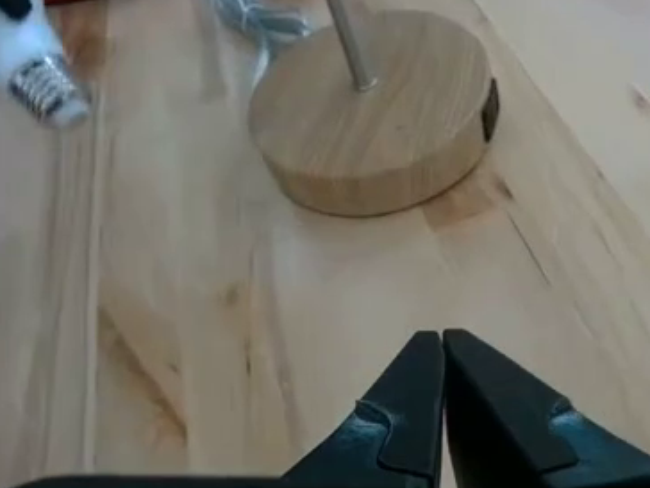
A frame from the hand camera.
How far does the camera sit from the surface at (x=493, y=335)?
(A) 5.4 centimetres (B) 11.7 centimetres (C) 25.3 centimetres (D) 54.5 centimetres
(C) 25.3 centimetres
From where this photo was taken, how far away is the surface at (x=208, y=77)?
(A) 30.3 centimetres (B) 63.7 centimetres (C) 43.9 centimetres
(C) 43.9 centimetres
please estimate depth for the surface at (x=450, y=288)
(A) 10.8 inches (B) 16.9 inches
(A) 10.8 inches
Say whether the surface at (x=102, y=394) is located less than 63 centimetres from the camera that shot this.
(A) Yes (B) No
(A) Yes
